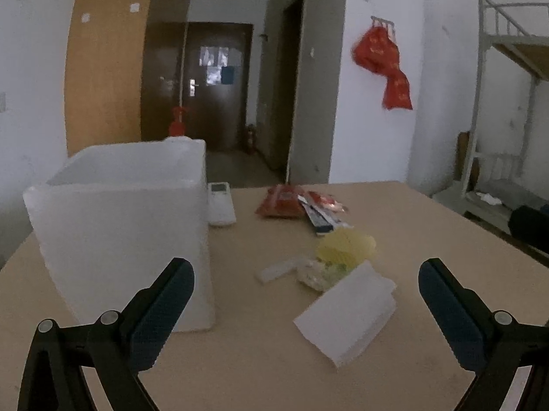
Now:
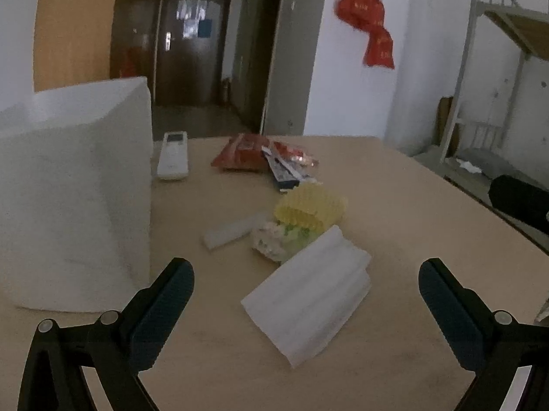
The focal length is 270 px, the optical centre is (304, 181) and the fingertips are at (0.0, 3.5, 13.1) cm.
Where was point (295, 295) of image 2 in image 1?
[336, 314]
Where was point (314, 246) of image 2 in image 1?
[349, 277]
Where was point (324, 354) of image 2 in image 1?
[360, 358]
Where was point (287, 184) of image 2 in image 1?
[323, 228]
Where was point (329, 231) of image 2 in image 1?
[361, 264]
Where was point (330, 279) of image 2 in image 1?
[363, 301]
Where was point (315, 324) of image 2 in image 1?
[352, 335]
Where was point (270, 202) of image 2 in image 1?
[310, 244]
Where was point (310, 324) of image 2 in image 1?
[348, 335]
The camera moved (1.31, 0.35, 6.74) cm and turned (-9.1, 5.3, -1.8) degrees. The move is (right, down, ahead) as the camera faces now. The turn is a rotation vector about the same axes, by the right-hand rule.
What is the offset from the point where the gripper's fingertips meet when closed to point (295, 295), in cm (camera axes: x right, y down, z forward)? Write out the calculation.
Match in image 1: (336, 314)
Lens distortion: too large to triangulate
Estimated depth: about 20.8 cm
Right of the camera: about -0.8 cm
Down from the camera: about 9.4 cm
Offset = (right, down, depth) - fingertips = (-0.8, 9.4, 20.8) - (0.0, 3.5, 13.1) = (-0.8, 5.9, 7.7) cm
Would the fingertips close on that exact spot? no
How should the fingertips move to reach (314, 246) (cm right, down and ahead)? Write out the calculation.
Match in image 1: (349, 277)
Lens distortion: too large to triangulate
Estimated depth: about 24.1 cm
Right of the camera: about 0.9 cm
Down from the camera: about 6.0 cm
Offset = (right, down, depth) - fingertips = (0.9, 6.0, 24.1) - (0.0, 3.5, 13.1) = (0.9, 2.5, 11.0) cm
Would the fingertips close on that exact spot? no
